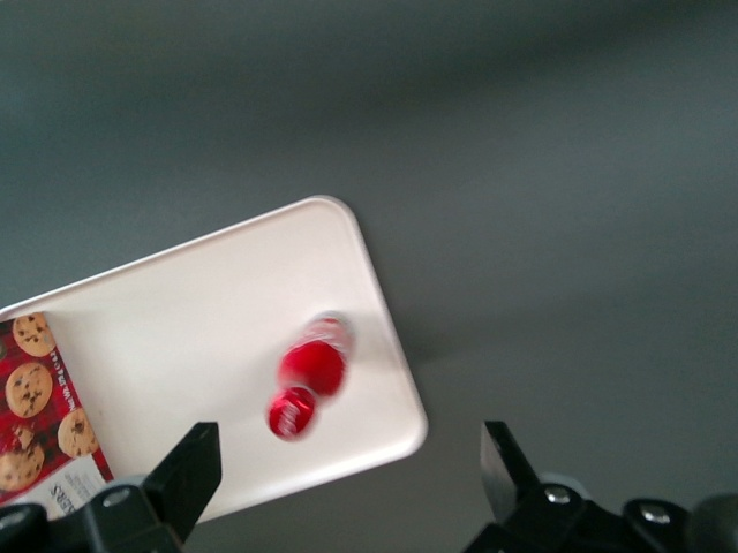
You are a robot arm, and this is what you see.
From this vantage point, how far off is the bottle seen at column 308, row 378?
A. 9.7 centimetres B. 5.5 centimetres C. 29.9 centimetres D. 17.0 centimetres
C. 29.9 centimetres

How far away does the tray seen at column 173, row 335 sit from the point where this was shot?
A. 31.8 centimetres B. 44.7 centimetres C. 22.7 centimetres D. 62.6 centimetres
B. 44.7 centimetres

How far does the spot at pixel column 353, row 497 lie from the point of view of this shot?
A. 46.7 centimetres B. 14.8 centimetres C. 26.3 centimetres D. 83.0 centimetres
A. 46.7 centimetres

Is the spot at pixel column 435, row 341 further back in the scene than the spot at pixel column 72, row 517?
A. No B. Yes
B. Yes

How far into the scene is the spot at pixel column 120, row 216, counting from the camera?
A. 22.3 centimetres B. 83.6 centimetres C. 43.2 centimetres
C. 43.2 centimetres

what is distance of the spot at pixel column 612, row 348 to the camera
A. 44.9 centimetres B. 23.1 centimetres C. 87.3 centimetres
A. 44.9 centimetres

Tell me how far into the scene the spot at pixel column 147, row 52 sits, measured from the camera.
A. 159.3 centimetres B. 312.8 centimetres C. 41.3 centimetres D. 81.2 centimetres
C. 41.3 centimetres

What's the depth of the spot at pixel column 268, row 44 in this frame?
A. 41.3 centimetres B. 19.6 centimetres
A. 41.3 centimetres

